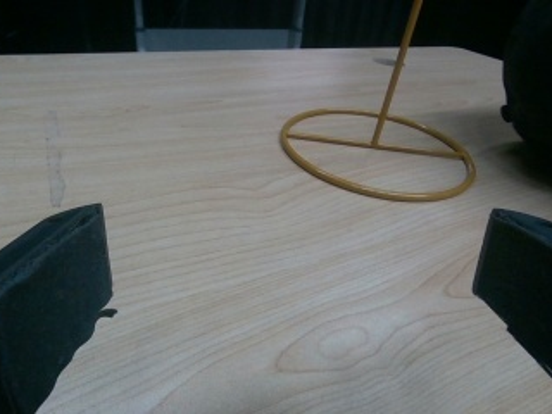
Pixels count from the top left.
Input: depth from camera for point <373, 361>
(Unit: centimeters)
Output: I'd say 15.6 centimeters.
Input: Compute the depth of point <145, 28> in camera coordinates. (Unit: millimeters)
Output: About 1558 millimeters from the camera.
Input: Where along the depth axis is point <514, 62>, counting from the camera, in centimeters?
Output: Approximately 28.4 centimeters.
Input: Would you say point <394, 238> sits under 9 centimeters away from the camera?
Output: Nope.
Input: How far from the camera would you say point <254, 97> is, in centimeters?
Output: I'd estimate 39.8 centimeters.
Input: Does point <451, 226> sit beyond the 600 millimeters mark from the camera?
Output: Nope.
